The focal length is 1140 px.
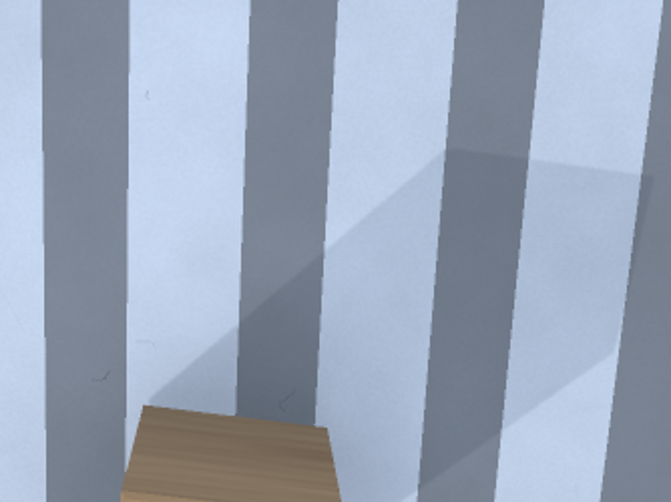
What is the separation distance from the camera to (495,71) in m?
0.26

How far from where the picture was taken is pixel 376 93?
26.1 cm

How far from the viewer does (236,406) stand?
27.4cm

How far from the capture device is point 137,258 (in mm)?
265

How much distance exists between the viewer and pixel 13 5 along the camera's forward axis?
25.1cm

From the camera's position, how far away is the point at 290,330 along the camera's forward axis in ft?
0.89

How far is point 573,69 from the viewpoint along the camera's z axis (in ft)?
0.86

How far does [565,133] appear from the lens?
0.27 metres

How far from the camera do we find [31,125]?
0.843 ft
